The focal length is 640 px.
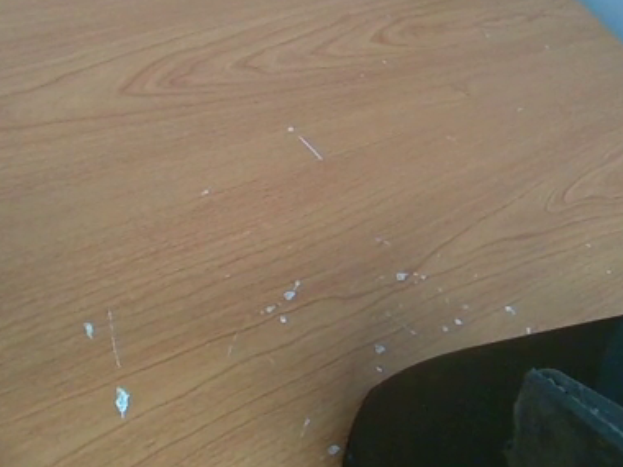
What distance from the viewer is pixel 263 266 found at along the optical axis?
0.376 m

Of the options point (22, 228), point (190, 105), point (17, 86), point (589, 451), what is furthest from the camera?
point (190, 105)

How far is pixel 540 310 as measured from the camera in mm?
455

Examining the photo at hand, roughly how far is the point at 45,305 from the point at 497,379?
20.7 centimetres

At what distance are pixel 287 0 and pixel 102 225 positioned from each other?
28.4 centimetres

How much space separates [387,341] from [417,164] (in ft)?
0.502

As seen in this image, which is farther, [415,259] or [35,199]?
[415,259]

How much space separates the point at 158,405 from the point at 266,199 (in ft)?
0.488

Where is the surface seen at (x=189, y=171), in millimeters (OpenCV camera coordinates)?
(-75, -38, 389)

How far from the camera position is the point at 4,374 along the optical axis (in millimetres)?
281

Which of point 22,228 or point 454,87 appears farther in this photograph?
point 454,87

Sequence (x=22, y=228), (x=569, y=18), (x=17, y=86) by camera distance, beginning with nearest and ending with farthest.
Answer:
(x=22, y=228)
(x=17, y=86)
(x=569, y=18)

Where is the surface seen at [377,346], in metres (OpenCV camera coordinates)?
(0.037, 0.064, 0.381)

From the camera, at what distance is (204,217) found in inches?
14.79

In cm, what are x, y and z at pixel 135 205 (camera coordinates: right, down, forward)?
(-10.1, -1.6, 35.9)

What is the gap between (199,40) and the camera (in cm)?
45.6

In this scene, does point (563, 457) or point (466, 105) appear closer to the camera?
point (563, 457)

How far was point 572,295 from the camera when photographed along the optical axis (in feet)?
1.566

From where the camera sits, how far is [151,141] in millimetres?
388

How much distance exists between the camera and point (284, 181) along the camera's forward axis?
1.370 feet

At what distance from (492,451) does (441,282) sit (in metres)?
0.188

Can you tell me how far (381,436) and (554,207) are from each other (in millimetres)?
289

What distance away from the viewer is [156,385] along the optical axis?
31.1 centimetres
